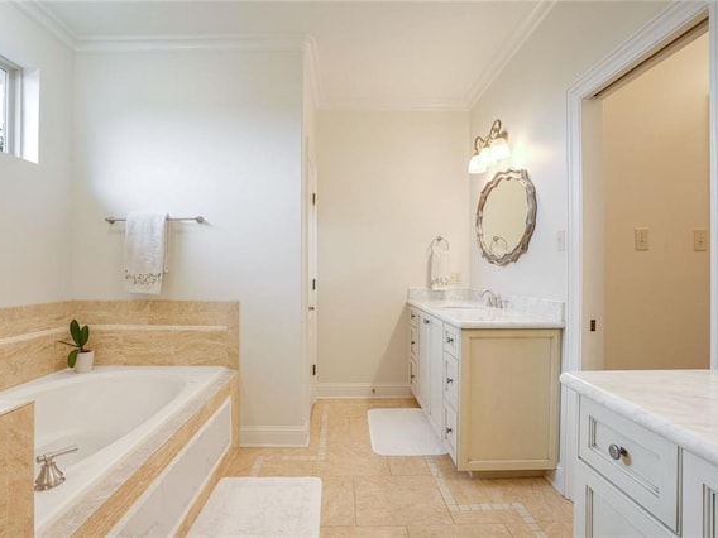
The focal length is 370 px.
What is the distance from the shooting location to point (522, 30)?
2249mm

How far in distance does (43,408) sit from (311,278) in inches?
69.0

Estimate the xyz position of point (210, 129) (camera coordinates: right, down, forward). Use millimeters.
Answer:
(-951, -893, 2346)

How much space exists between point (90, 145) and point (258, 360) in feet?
5.74

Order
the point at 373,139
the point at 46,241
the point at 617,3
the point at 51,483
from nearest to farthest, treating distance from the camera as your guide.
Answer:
the point at 51,483 < the point at 617,3 < the point at 46,241 < the point at 373,139

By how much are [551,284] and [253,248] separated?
5.74ft

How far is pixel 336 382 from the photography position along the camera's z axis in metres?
3.22

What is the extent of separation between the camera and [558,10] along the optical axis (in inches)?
77.7

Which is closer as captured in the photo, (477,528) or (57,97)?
(477,528)

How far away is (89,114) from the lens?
2333 millimetres

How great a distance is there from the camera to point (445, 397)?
7.05 ft

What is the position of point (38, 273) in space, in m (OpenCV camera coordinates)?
(-1.84, 0.03, 2.08)

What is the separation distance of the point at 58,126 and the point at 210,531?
2421 millimetres

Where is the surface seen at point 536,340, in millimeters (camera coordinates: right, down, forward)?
(911, 367, 1926)

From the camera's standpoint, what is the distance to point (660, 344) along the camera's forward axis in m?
2.15

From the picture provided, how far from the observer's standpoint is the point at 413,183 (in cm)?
326

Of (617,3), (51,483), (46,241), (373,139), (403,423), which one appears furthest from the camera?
(373,139)

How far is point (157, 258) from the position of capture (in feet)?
7.35

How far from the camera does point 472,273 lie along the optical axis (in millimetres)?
3195

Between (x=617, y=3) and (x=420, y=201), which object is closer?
(x=617, y=3)

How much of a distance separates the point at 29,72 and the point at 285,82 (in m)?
1.45

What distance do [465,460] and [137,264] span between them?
2.19 m

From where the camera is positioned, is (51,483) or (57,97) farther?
(57,97)
